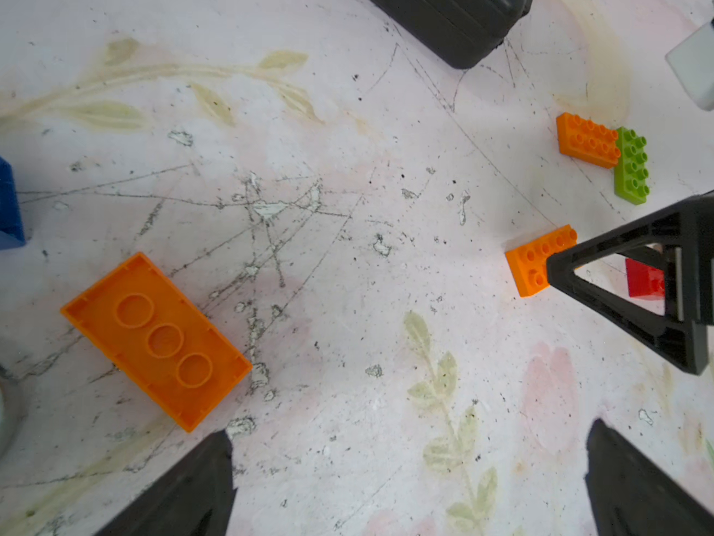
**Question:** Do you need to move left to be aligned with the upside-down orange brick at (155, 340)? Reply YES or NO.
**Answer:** YES

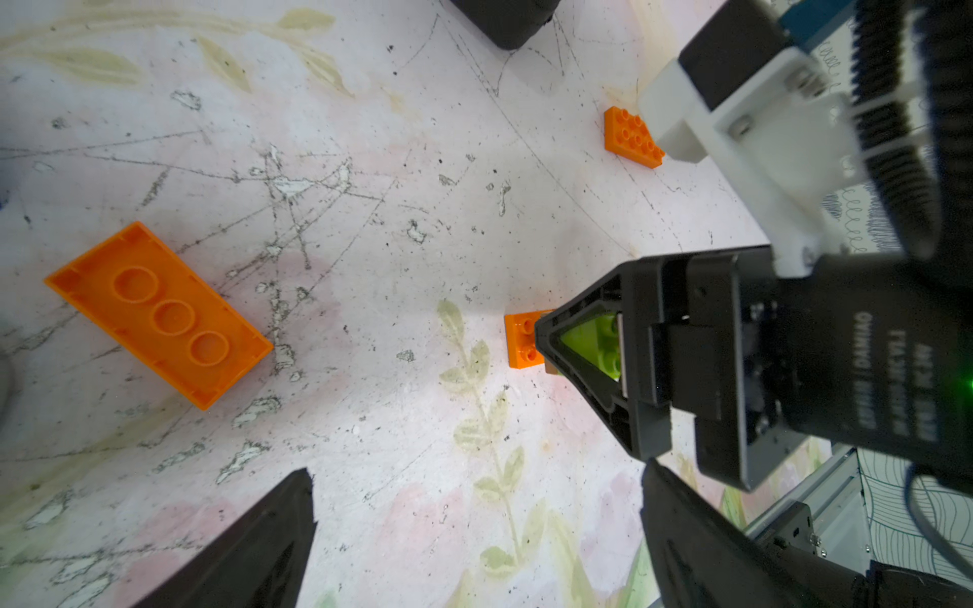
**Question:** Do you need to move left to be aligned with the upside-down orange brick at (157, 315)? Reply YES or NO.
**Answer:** YES

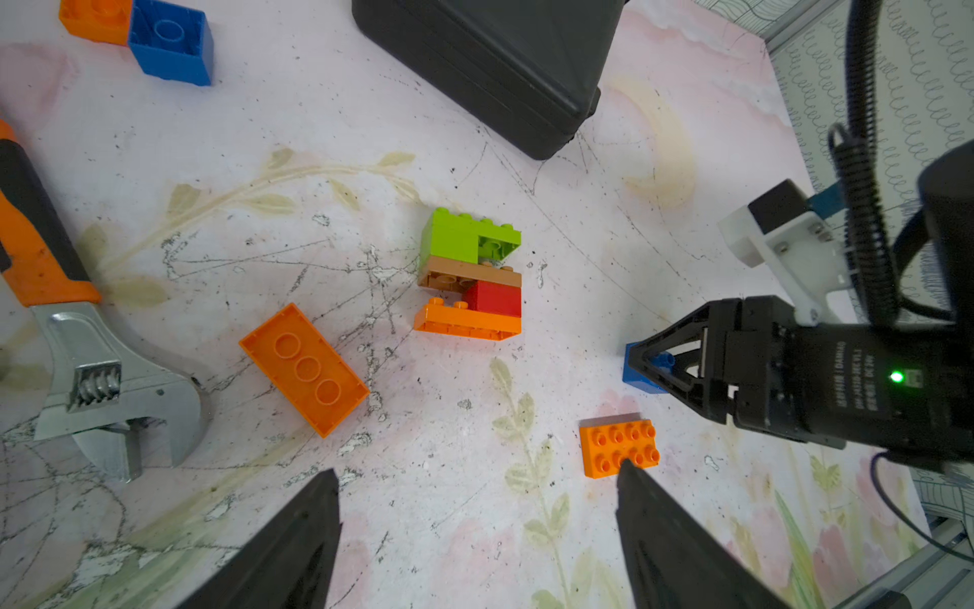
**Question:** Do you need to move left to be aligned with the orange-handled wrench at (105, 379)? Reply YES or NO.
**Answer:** YES

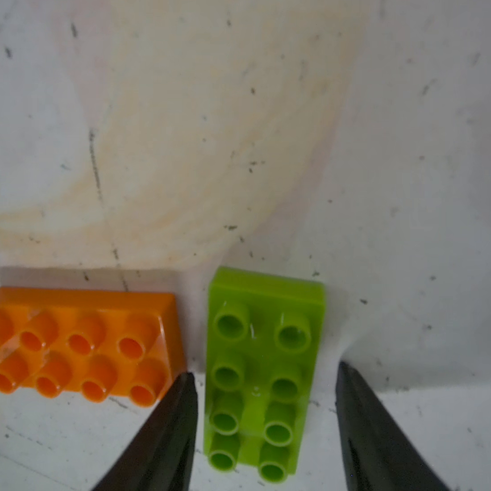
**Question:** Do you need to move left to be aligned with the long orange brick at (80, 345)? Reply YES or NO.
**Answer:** YES

